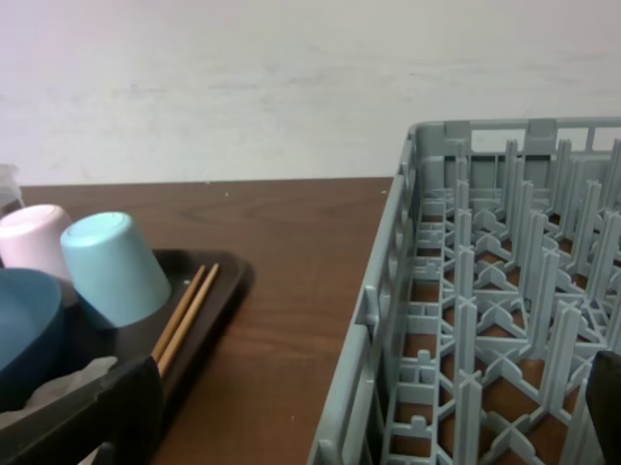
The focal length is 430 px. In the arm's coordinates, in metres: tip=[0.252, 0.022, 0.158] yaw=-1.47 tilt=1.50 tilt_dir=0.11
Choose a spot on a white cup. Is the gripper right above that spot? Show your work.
White cup: at (28, 237)
Going straight down, the gripper lands: below the image
Gap right in the image ≈ -0.308 m
Gap up in the image ≈ 0.248 m
Image right, in the arm's axes = (cos(yaw), sin(yaw)) = (cos(-1.47), sin(-1.47)) = (0.101, -0.995)
Image up, in the arm's axes = (-sin(yaw), cos(yaw)) = (0.995, 0.101)
Move = gap right × image right + gap up × image up = -0.308 × (0.101, -0.995) + 0.248 × (0.995, 0.101) = (0.216, 0.332) m
Target = tip + move = (0.252, 0.022) + (0.216, 0.332) = (0.468, 0.354) m
Distance to move = √(0.216² + 0.332²) = 0.396 m
Lined up (within 0.02 m)? 0.396 ≥ 0.02, so no
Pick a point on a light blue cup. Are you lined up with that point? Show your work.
Light blue cup: at (114, 268)
Going straight down, the gripper lands: below the image
Gap right in the image ≈ -0.227 m
Gap up in the image ≈ 0.225 m
Image right, in the arm's axes = (cos(yaw), sin(yaw)) = (cos(-1.47), sin(-1.47)) = (0.101, -0.995)
Image up, in the arm's axes = (-sin(yaw), cos(yaw)) = (0.995, 0.101)
Move = gap right × image right + gap up × image up = -0.227 × (0.101, -0.995) + 0.225 × (0.995, 0.101) = (0.201, 0.249) m
Target = tip + move = (0.252, 0.022) + (0.201, 0.249) = (0.453, 0.271) m
Distance to move = √(0.201² + 0.249²) = 0.320 m
Lined up (within 0.02 m)? 0.320 ≥ 0.02, so no
